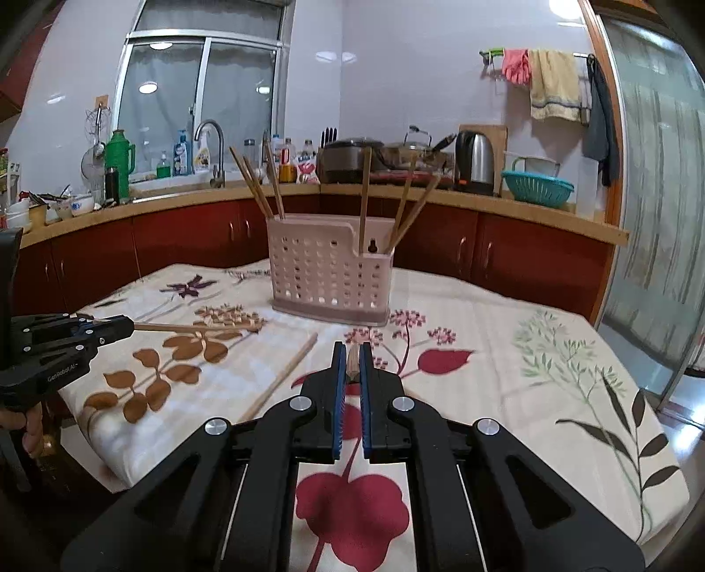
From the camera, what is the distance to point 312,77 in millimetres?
1448

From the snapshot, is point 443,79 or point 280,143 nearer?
point 443,79

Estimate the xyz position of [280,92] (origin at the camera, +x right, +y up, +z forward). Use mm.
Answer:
(-486, 1270, 1424)

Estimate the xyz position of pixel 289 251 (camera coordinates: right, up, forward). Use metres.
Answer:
(-0.092, 0.047, 0.380)

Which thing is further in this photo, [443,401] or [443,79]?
[443,79]

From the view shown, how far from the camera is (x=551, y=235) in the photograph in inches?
20.70

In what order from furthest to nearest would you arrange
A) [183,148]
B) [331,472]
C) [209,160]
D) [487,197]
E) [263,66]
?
1. [263,66]
2. [209,160]
3. [183,148]
4. [487,197]
5. [331,472]

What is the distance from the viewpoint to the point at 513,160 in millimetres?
826

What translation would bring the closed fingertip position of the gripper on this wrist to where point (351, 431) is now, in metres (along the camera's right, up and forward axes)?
(-0.003, -0.094, 0.085)

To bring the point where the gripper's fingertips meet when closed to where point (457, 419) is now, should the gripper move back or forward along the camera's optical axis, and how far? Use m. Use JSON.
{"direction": "forward", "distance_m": 0.092}

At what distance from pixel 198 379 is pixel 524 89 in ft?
4.854

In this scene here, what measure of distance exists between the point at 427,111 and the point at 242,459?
1.580 m

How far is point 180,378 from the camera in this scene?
0.253 m

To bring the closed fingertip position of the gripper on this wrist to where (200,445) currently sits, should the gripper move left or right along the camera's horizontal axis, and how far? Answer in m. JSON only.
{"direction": "left", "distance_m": 0.043}

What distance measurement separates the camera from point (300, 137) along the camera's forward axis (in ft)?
5.124

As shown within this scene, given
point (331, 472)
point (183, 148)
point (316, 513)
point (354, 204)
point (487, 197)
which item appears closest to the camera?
point (316, 513)

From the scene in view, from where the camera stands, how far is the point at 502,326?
0.384 metres

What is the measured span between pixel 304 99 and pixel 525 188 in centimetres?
146.4

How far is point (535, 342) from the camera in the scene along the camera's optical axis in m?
0.337

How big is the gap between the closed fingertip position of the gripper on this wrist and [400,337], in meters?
0.246

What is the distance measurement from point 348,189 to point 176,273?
698mm

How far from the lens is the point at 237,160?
315 millimetres

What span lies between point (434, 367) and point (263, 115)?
186.8 centimetres

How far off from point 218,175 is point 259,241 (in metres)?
0.541

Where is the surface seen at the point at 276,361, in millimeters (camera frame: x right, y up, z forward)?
(-91, -93, 304)

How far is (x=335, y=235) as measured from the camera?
13.76 inches

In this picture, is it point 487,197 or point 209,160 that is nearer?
point 487,197
